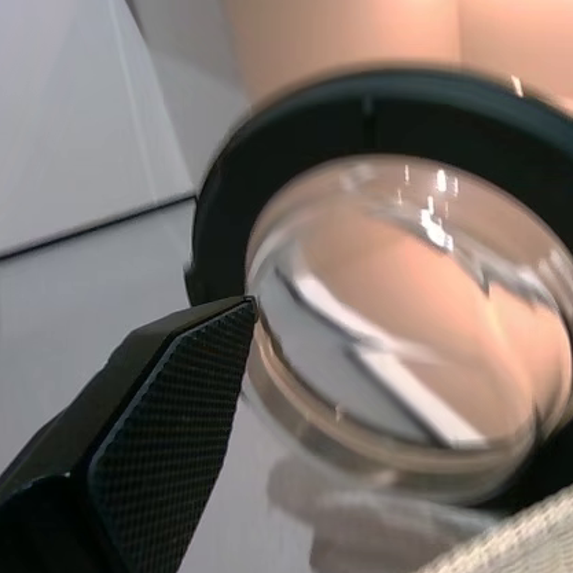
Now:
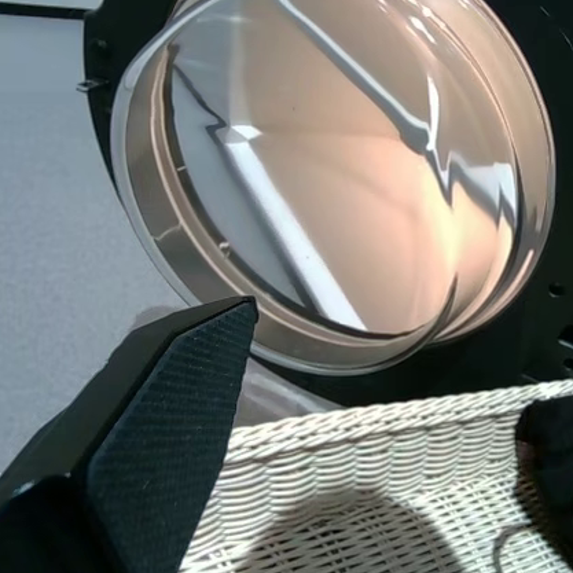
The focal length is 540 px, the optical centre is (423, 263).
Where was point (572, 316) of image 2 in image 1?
out of view
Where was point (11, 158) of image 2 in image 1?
hidden
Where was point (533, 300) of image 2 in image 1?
out of view
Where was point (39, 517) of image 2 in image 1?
on the gripper
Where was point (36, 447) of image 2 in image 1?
on the gripper
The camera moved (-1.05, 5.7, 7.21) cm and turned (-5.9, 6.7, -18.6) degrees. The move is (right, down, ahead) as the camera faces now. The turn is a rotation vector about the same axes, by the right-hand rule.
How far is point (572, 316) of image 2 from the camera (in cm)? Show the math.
In image 1: out of view, so can't triangulate
Depth by eye ≈ 34.7 cm
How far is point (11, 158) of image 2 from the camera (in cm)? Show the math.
In image 1: hidden, so can't triangulate
Depth by eye ≈ 84.7 cm
